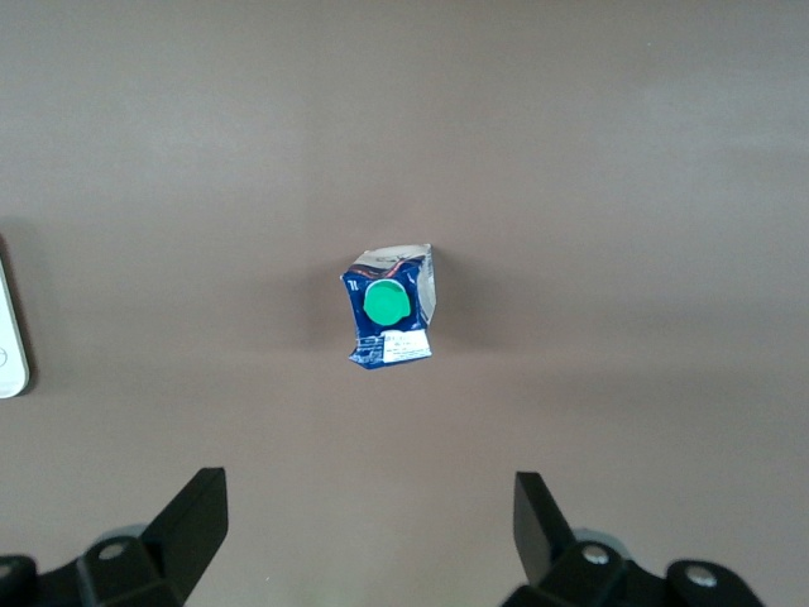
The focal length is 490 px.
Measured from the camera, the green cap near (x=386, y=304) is 14.2 in away.
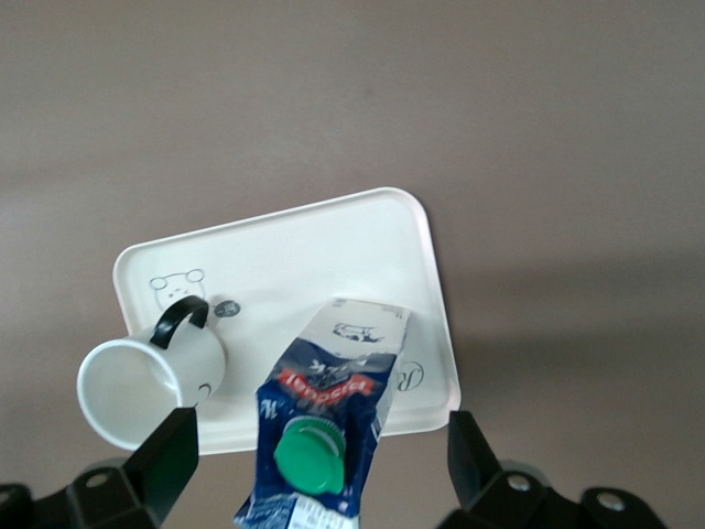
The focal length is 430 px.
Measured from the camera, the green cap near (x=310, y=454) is 7.5 in away.
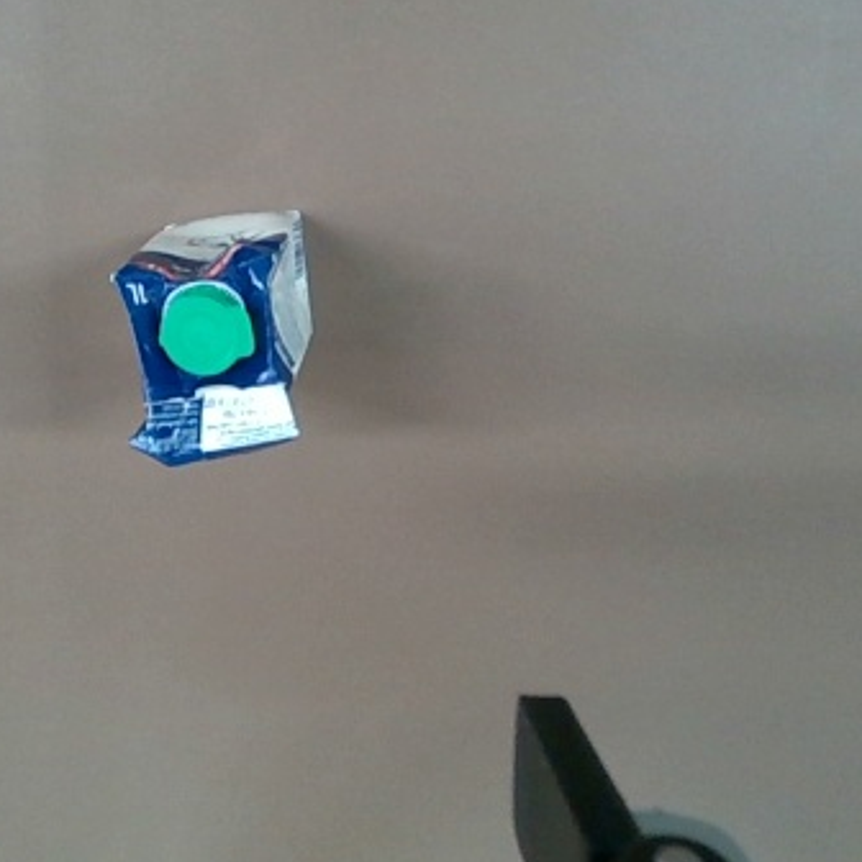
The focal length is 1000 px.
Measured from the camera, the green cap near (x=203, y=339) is 14.1 in away.
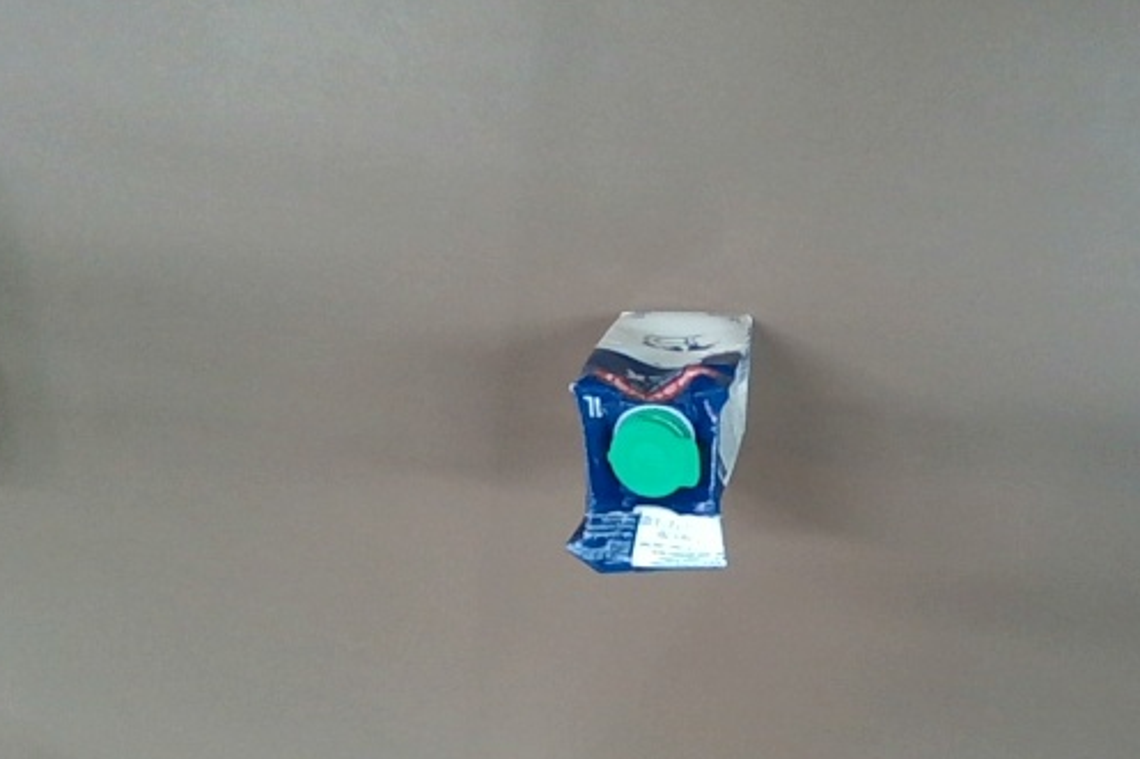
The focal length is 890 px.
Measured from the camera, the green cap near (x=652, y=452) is 13.0 in away.
